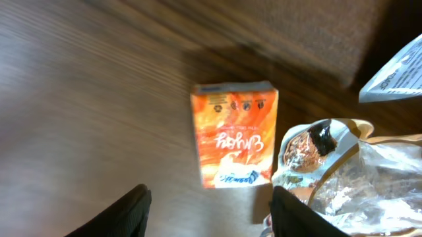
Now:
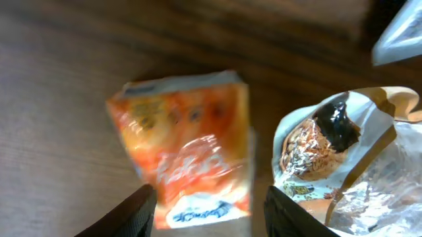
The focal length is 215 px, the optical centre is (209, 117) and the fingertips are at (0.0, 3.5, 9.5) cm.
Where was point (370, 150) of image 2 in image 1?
[341, 157]
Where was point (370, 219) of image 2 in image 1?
[337, 204]
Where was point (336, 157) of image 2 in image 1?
[320, 159]
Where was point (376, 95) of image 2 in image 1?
[349, 124]
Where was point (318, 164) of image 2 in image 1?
[307, 162]
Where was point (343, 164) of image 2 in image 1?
[324, 164]
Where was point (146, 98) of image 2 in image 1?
[218, 93]
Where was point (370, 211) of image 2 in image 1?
[337, 198]
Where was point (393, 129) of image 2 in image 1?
[357, 146]
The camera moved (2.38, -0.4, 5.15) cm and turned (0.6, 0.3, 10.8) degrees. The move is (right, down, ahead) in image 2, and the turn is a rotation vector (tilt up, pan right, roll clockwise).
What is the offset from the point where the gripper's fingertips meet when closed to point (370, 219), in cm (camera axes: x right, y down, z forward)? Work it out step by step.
In image 1: (337, 204)
Lens distortion: small
Without the rotation = (337, 204) rotated by (-0.6, -0.3, -10.8) degrees = (350, 181)
Disparity in y = 181 - 219 = -38 px
Pixels from centre = 181 - 117 = 64 px
Depth = (focal length × move down - pixels from centre × move ahead) / disparity = (215 × (-0.4) - 64 × 5.15) / (-38) = (-86 - 329.6) / (-38) = -415.6 / (-38) = 10.9 cm
Right of the camera = (x - centre x) × depth / focal length = (370 - 209) × 10.9 / 215 = 8.2 cm
Down from the camera = (y - centre y) × depth / focal length = (219 - 117) × 10.9 / 215 = 5.2 cm
Offset = (right, down, depth) - fingertips = (8.2, 5.2, 10.9) - (0.0, 3.5, 9.5) = (8.2, 1.7, 1.4) cm
Between the fingers? no
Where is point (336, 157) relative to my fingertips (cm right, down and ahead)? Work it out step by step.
In image 1: (320, 159)
Lens distortion: small, but there's too little parallax to triangulate reliably
Estimated depth ≈ 9.2 cm
Right of the camera = (x - centre x) × depth / focal length = (336 - 209) × 9.2 / 215 = 5.4 cm
Down from the camera = (y - centre y) × depth / focal length = (157 - 117) × 9.2 / 215 = 1.7 cm
Offset = (right, down, depth) - fingertips = (5.4, 1.7, 9.2) - (0.0, 3.5, 9.5) = (5.4, -1.8, -0.3) cm
Between the fingers? no
